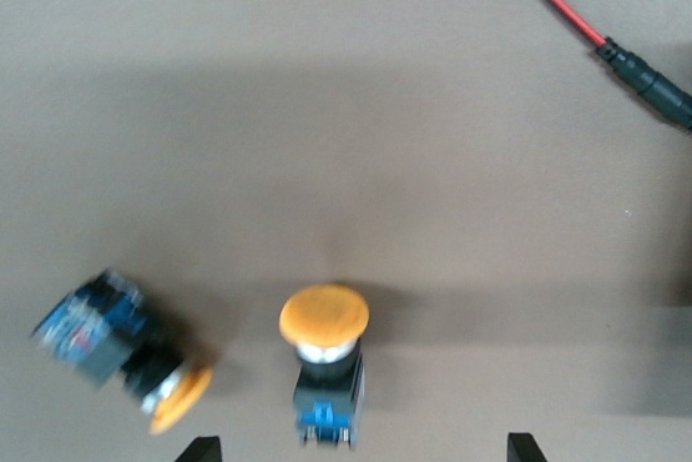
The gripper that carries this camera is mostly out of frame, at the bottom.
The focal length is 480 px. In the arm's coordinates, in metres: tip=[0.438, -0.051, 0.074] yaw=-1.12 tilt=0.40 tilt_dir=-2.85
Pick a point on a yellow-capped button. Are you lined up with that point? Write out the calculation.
Yellow-capped button: at (326, 316)
Going straight down, the gripper lands at: (388, 305)
Gap right in the image ≈ -0.025 m
Gap up in the image ≈ 0.012 m, after correcting for the viewing angle (in raw pixels, the point is below the landing spot)
Image right, in the arm's axes = (cos(yaw), sin(yaw)) = (cos(-1.12), sin(-1.12)) = (0.436, -0.900)
Image up, in the arm's axes = (-sin(yaw), cos(yaw)) = (0.900, 0.436)
Move = gap right * image right + gap up * image up = -0.025 * (0.436, -0.900) + 0.012 * (0.900, 0.436) = (0.000, 0.028) m
New position = tip + move = (0.438, -0.051) + (0.000, 0.028) = (0.438, -0.023) m
Distance to move = sqrt(0.000^2 + 0.028^2) = 0.028 m
Lined up (within 0.02 m)? 0.028 >= 0.02, so no
